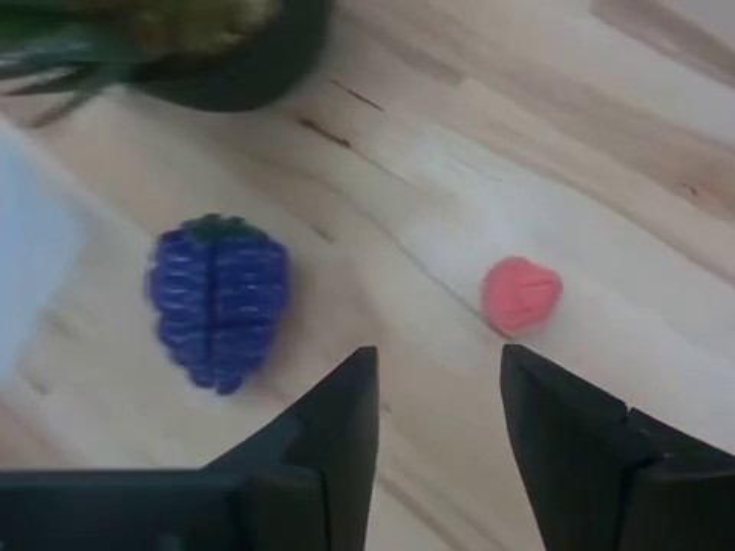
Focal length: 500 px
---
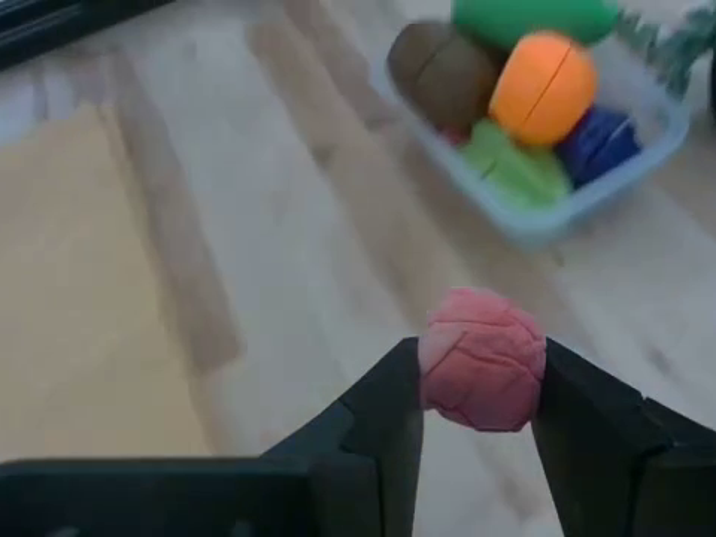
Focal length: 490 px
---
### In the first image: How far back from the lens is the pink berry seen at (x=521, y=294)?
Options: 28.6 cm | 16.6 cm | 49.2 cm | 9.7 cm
16.6 cm

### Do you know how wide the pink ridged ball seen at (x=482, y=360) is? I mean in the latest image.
2.4 cm.

